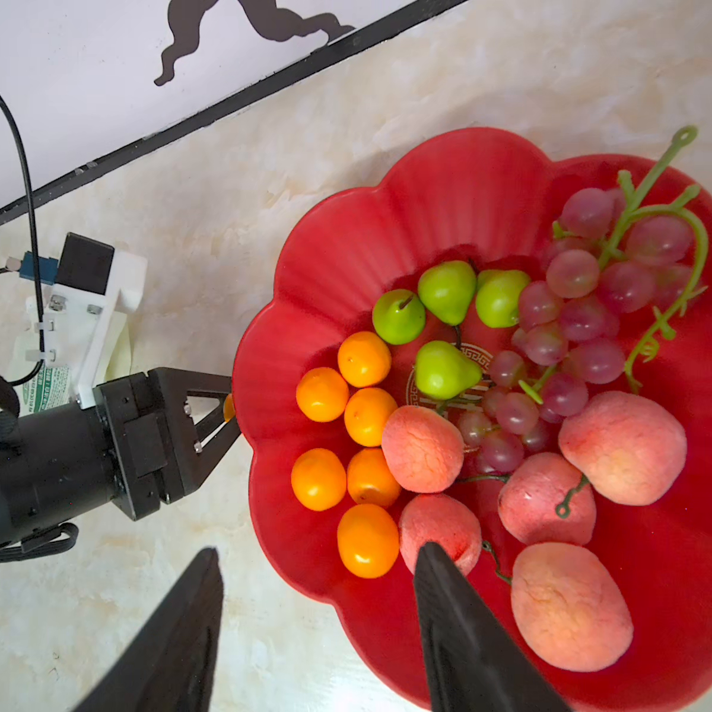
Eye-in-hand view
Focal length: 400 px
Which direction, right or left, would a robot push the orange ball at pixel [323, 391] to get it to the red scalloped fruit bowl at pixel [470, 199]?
right
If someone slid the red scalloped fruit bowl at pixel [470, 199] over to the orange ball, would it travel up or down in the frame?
down
